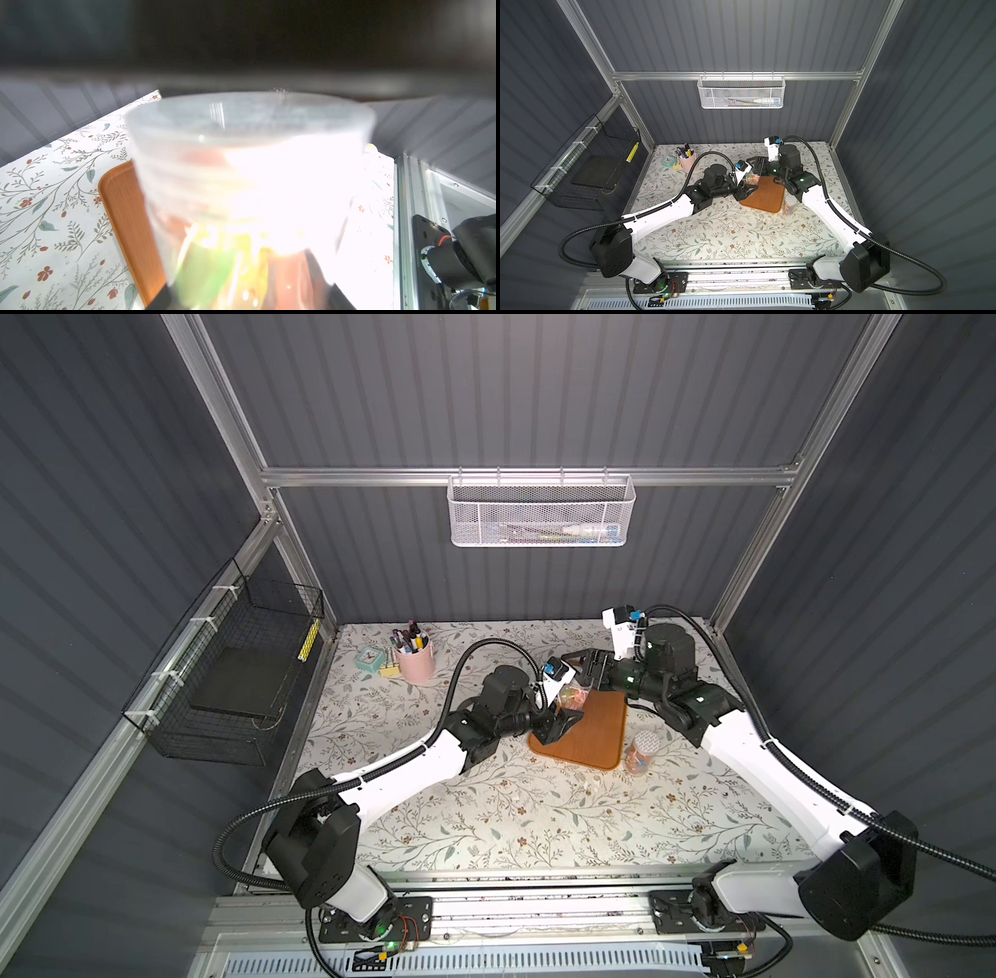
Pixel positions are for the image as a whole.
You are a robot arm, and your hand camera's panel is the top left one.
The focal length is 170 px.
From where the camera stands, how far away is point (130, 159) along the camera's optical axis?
0.381 m

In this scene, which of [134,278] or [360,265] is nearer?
[134,278]

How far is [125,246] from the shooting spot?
276 mm

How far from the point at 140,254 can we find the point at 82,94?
1.215ft

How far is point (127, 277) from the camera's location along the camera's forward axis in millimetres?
258

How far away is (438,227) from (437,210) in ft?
0.179

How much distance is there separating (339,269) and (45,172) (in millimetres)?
578

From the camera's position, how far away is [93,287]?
247 mm

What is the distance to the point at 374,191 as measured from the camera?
422 mm

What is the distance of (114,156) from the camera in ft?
1.248

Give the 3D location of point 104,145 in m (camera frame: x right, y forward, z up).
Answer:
(-0.324, 0.394, 0.019)

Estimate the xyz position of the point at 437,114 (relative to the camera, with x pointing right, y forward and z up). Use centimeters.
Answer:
(48.4, 44.4, 9.4)

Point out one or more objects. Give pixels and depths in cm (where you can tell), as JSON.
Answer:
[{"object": "clear jar", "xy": [249, 172]}, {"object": "candies", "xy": [211, 265]}, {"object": "wooden tray", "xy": [121, 204], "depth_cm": 31.6}]

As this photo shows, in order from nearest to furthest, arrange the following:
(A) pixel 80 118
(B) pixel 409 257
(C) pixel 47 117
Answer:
(B) pixel 409 257, (C) pixel 47 117, (A) pixel 80 118

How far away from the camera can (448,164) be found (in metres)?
0.495

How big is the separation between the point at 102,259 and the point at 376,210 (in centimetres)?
53.1

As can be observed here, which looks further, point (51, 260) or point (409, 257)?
point (409, 257)

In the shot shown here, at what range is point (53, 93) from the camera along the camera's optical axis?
1.167 feet
